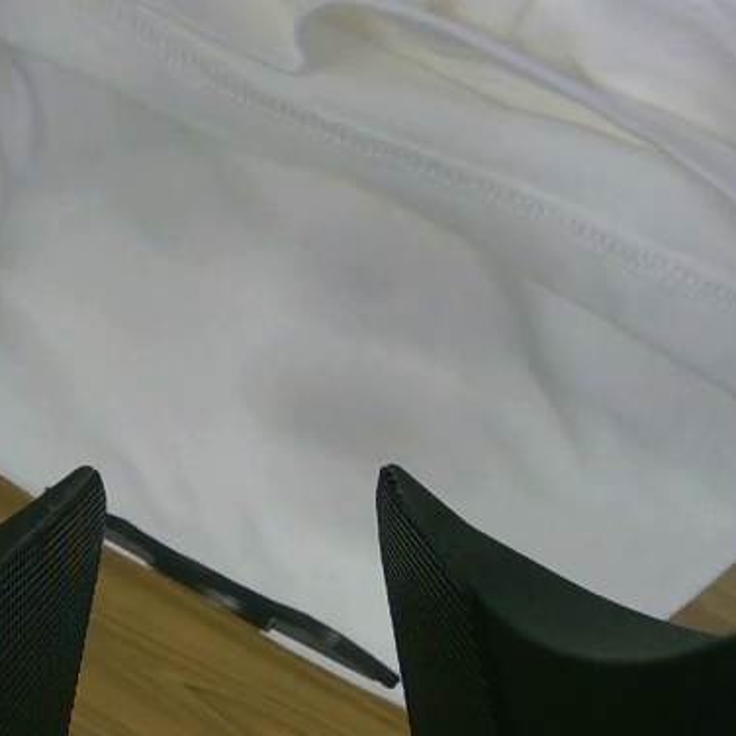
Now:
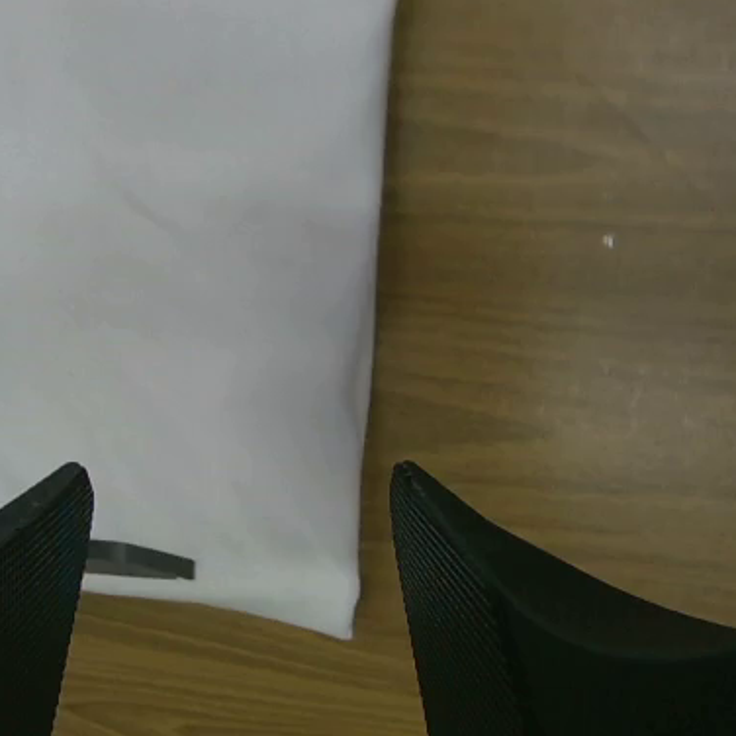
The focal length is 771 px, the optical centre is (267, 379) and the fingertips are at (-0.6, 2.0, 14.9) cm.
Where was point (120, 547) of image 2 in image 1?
[333, 635]
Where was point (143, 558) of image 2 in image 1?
[350, 654]
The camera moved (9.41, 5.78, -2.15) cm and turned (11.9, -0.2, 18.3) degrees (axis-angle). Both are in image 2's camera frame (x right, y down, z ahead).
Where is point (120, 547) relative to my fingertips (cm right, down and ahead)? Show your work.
Same point in image 1: (333, 635)
Lens distortion: small
With the camera's turn undone = (333, 635) rotated by (-11.9, 0.2, -18.3) degrees = (453, 787)
Shift in x = 453 - 120 = 333 px
Pixels from centre = 453 - 267 = 186 px
Depth = (focal length × move right - pixels from centre × move ahead) / shift = (771 × 9.41 - 186 × (-2.15)) / 333 = (7255.11 - (-399.9)) / 333 = 7655.01 / 333 = 23.0 cm
Right of the camera = (x - centre x) × depth / focal length = (120 - 267) × 23.0 / 771 = -4.4 cm
Down from the camera = (y - centre y) × depth / focal length = (547 - 379) × 23.0 / 771 = 5.0 cm
Offset = (right, down, depth) - fingertips = (-4.4, 5.0, 23.0) - (-0.6, 2.0, 14.9) = (-3.8, 3.0, 8.1) cm
Between the fingers? no
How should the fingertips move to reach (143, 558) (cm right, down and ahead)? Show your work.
Same point in image 1: (350, 654)
Lens distortion: small
With the camera's turn undone = (350, 654) rotated by (-11.9, 0.2, -18.3) degrees = (479, 803)
Shift in x = 479 - 143 = 336 px
Pixels from centre = 479 - 267 = 212 px
Depth = (focal length × move right - pixels from centre × move ahead) / shift = (771 × 9.41 - 212 × (-2.15)) / 336 = (7255.11 - (-455.8)) / 336 = 7710.91 / 336 = 22.9 cm
Right of the camera = (x - centre x) × depth / focal length = (143 - 267) × 22.9 / 771 = -3.7 cm
Down from the camera = (y - centre y) × depth / focal length = (558 - 379) × 22.9 / 771 = 5.3 cm
Offset = (right, down, depth) - fingertips = (-3.7, 5.3, 22.9) - (-0.6, 2.0, 14.9) = (-3.1, 3.3, 8.0) cm
Between the fingers? no
